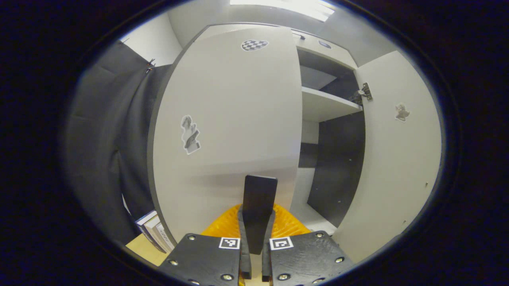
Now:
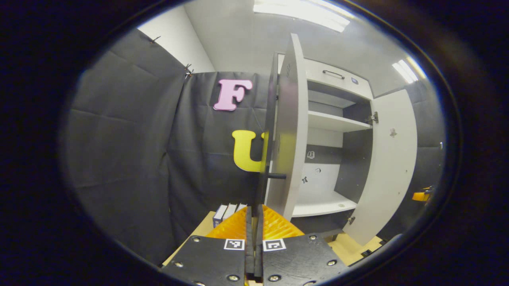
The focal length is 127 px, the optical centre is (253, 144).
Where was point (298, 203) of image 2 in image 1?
hidden
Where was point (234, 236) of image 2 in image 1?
on the gripper
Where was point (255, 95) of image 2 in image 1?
hidden
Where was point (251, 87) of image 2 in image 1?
hidden
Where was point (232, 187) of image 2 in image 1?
hidden
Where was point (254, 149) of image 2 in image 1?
hidden
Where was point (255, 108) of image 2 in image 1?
hidden
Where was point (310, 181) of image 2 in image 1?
hidden
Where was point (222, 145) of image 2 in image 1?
hidden
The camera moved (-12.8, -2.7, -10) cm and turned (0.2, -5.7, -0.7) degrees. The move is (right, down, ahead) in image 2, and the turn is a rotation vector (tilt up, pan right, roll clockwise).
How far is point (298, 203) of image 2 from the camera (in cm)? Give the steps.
Same point in image 1: hidden, so can't triangulate
Depth by eye ≈ 60.3 cm
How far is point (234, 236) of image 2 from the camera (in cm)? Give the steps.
Same point in image 1: it moves with the camera, so can't triangulate
Depth by eye ≈ 7.3 cm
